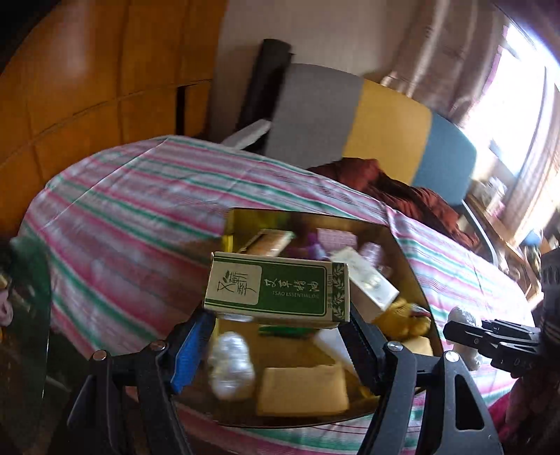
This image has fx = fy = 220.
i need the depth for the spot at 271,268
Around 4.0 in.
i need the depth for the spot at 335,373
Around 6.6 in.
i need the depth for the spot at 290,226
Around 13.3 in.
